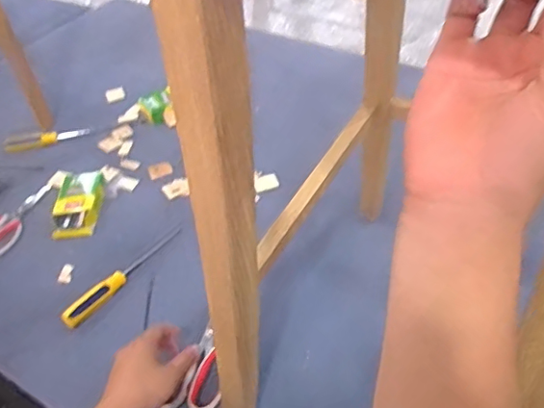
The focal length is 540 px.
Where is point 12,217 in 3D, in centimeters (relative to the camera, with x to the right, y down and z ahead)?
(-50.1, 2.7, 103.5)

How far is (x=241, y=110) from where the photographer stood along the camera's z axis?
413 millimetres

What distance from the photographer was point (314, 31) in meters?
1.936

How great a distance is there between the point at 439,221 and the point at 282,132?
0.917m

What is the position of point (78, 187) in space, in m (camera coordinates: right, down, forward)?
(-0.379, -0.033, 1.054)

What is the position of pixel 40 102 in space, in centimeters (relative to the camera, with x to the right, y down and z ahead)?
(-54.3, -23.9, 126.3)

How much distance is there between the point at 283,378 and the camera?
0.759 m

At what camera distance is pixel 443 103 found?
285 millimetres

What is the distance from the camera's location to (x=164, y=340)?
72.2 centimetres

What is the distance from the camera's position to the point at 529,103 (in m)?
0.246

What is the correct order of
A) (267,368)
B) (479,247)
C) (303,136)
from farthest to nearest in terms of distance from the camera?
(303,136) → (267,368) → (479,247)

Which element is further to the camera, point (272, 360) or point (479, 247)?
point (272, 360)

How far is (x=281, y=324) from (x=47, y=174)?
0.640 meters

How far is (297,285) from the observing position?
0.863 metres

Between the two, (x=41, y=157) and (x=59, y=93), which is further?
(x=59, y=93)

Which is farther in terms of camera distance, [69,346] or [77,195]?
[77,195]

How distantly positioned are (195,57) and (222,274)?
0.729 feet

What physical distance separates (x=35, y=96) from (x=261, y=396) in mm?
912

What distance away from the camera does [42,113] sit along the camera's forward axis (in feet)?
4.180

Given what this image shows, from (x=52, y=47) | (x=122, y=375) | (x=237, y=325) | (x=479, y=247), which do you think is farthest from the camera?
(x=52, y=47)

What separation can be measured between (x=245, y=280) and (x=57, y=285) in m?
0.523

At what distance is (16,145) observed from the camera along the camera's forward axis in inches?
47.69

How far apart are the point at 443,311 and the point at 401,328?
0.030 meters
